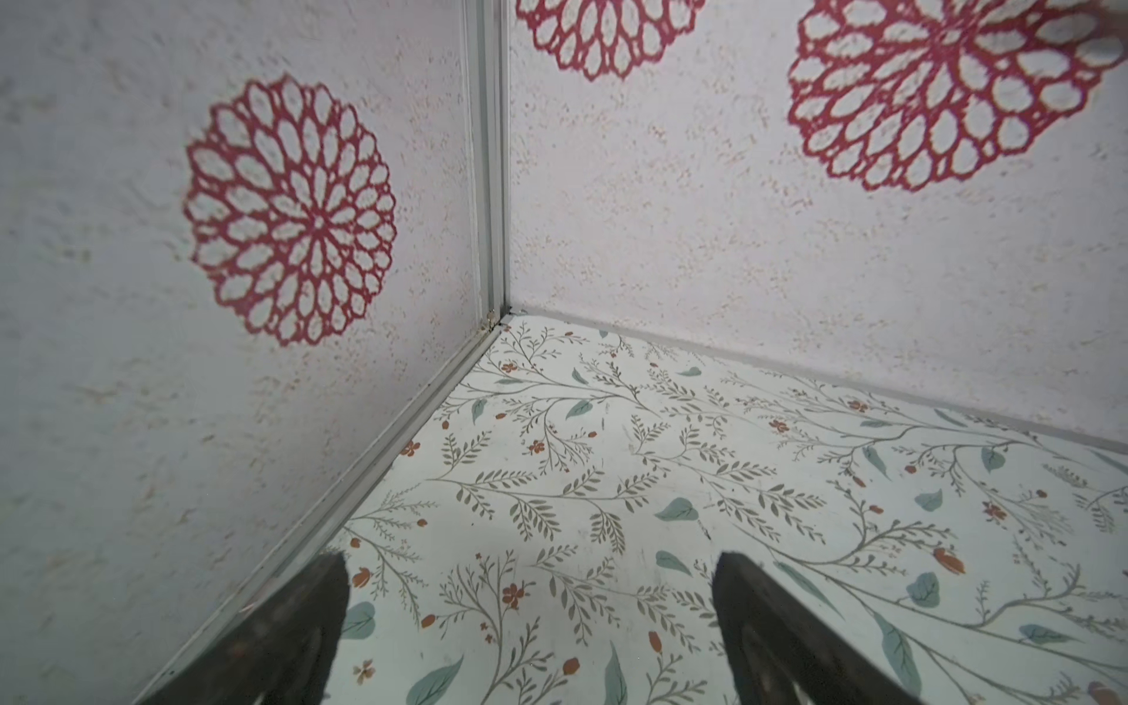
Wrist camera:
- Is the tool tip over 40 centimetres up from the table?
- no
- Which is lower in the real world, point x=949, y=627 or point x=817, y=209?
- point x=949, y=627
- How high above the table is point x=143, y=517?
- 5.1 centimetres
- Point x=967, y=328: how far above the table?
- 5.8 centimetres
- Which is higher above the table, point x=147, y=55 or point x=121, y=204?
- point x=147, y=55
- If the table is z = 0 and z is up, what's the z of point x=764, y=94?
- 23.2 centimetres
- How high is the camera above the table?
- 25.5 centimetres
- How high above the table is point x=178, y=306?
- 14.8 centimetres
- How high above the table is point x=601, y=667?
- 0.0 centimetres
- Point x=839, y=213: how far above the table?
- 14.4 centimetres
